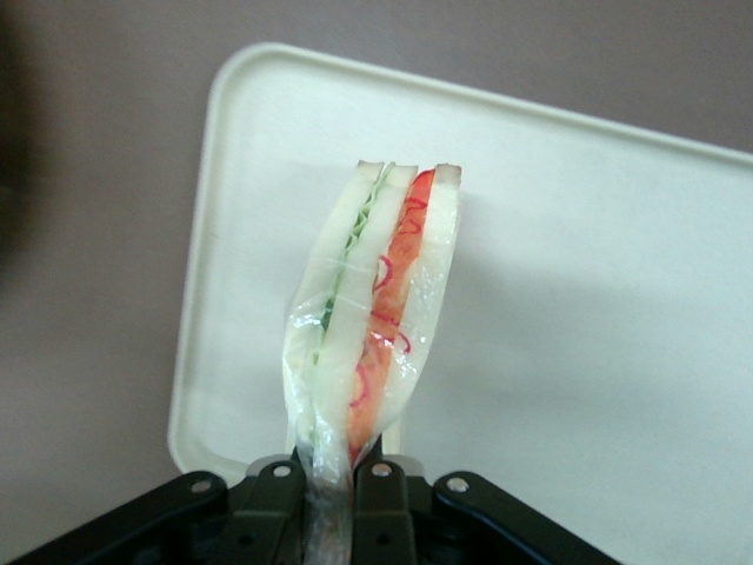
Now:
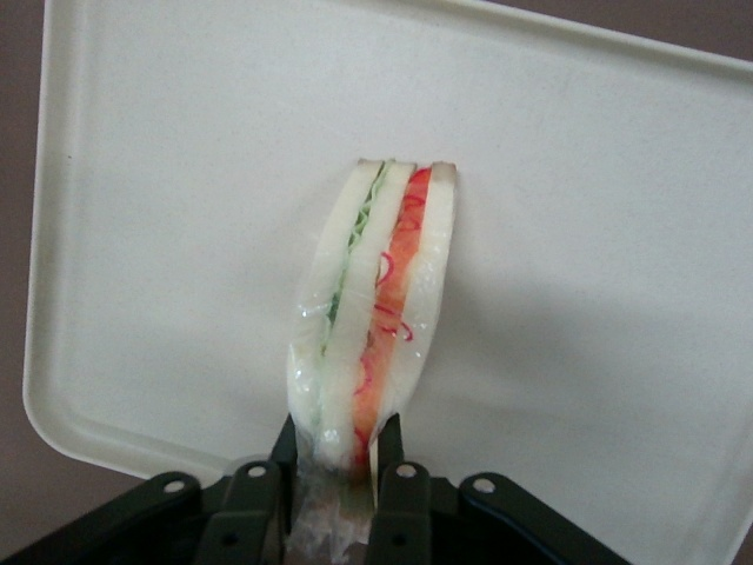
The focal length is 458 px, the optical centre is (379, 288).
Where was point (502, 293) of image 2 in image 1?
[594, 349]
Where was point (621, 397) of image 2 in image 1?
[693, 434]
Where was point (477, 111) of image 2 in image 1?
[579, 199]
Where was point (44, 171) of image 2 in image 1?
[193, 246]
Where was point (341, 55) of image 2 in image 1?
[464, 152]
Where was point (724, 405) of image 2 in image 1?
out of view
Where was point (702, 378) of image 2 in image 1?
out of view
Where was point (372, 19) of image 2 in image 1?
[492, 122]
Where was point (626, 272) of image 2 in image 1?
[701, 332]
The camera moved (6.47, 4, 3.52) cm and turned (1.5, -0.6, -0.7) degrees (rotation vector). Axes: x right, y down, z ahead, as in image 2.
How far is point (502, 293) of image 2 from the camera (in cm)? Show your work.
Match in image 1: (594, 349)
Lens distortion: small
Corrected for the turn = (594, 349) rotated by (-1.5, 0.6, 0.7) degrees = (600, 364)
Disparity in x = 600 - 502 = 98 px
Pixels from centre = 600 - 379 = 221 px
Depth = (focal length * move right - pixels from centre * move ahead) / disparity = (458 * 6.47 - 221 * 3.52) / 98 = (2963.26 - 777.92) / 98 = 2185.34 / 98 = 22.3 cm
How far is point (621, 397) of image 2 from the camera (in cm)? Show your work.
Match in image 1: (693, 434)
Lens distortion: small
Corrected for the turn = (693, 434) rotated by (-1.5, 0.6, 0.7) degrees = (701, 452)
Disparity in x = 701 - 621 = 80 px
Pixels from centre = 701 - 379 = 322 px
Depth = (focal length * move right - pixels from centre * move ahead) / disparity = (458 * 6.47 - 322 * 3.52) / 80 = (2963.26 - 1133.44) / 80 = 1829.82 / 80 = 22.9 cm
